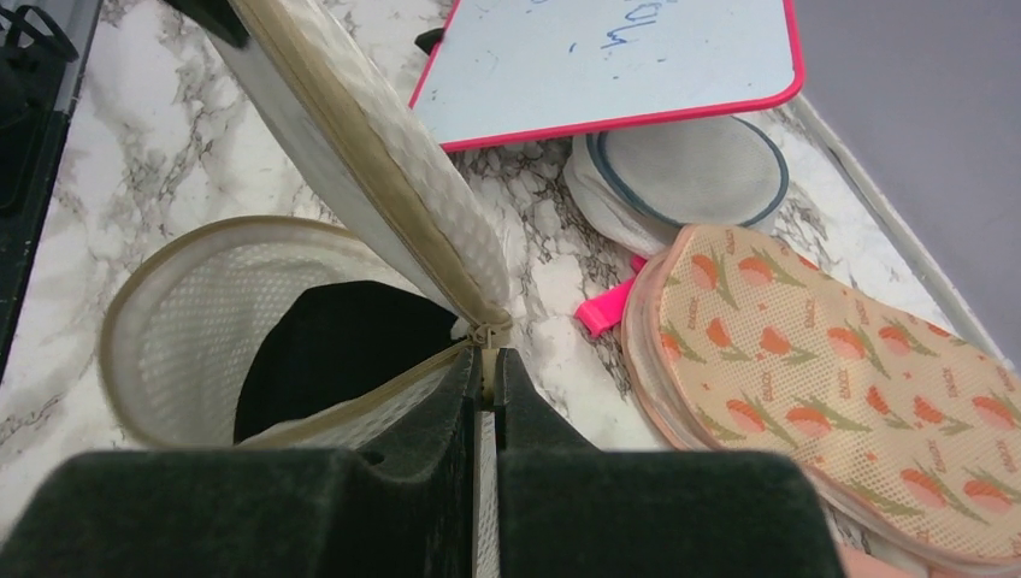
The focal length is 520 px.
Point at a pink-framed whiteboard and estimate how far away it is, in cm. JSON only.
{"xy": [547, 69], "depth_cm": 41.0}
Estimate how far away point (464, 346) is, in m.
0.15
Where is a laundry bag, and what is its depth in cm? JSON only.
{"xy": [657, 177], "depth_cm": 44.4}
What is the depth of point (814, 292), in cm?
38.4
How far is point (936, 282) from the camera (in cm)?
48.7
